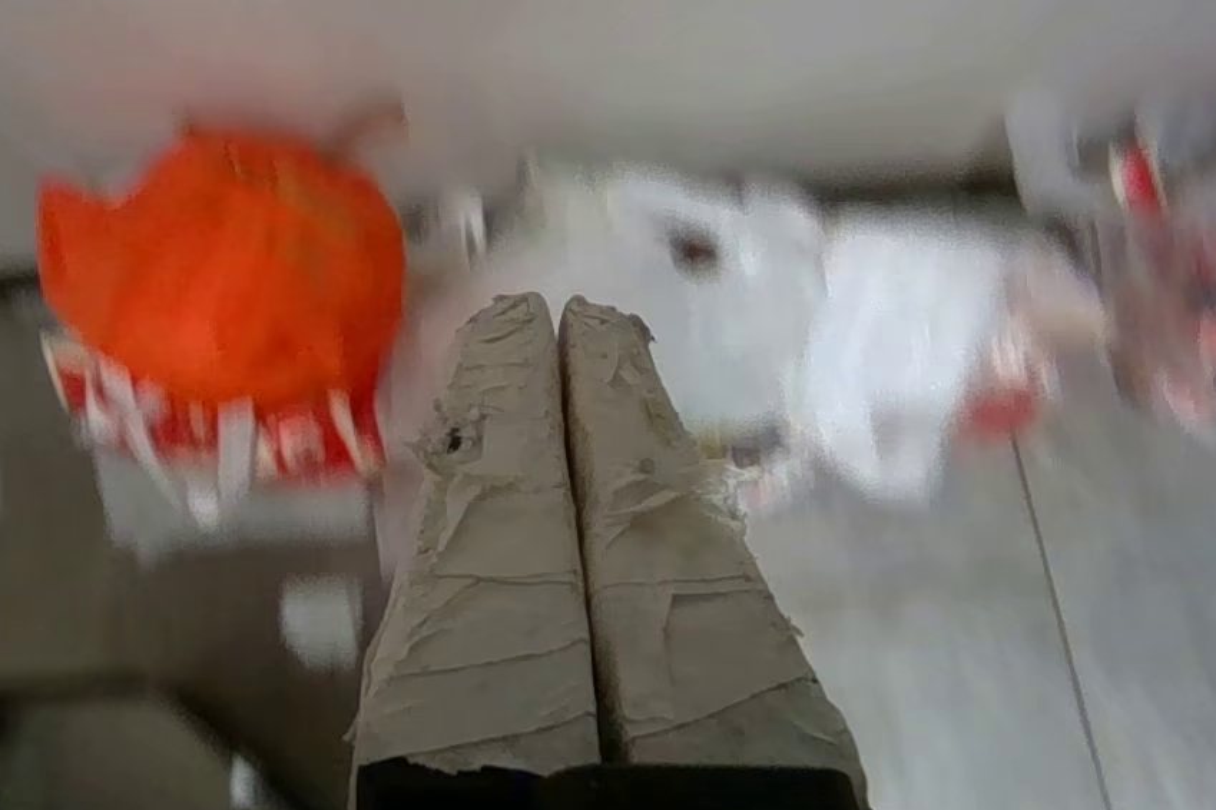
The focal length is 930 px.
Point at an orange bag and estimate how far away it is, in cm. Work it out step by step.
Position in the image: (224, 279)
Endpoints: (39, 257), (403, 281)
Size in the image = √((403 - 39)² + (281 - 257)²) = 365 px
True size ≈ 24.1 cm
Depth = focal length × true size / size in the image = 930 × 24.1 / 365 = 61.4 cm
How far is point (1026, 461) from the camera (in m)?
0.822
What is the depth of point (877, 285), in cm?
72.7
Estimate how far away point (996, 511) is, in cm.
81.2
